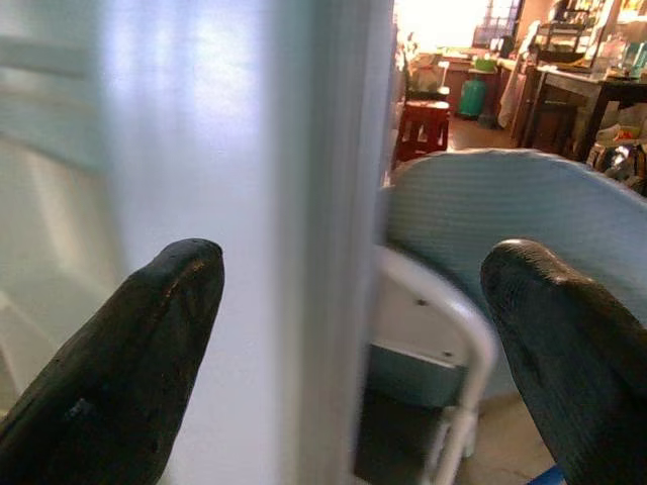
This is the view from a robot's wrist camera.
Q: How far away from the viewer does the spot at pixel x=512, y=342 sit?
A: 8.8 cm
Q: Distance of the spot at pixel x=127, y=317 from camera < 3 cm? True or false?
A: False
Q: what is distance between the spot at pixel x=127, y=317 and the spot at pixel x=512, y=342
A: 7.6 cm
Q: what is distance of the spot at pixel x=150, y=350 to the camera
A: 6.5 cm
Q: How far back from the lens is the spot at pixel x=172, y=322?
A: 7.2 cm
